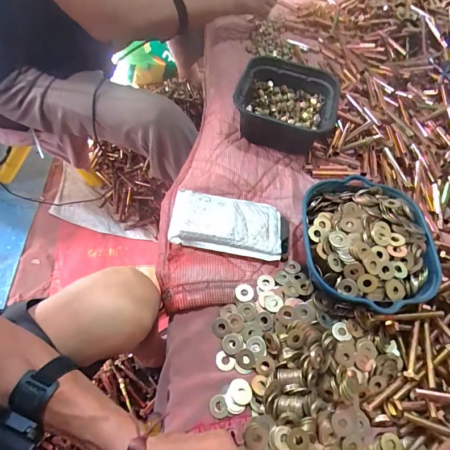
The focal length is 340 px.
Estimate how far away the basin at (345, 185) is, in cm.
47.9
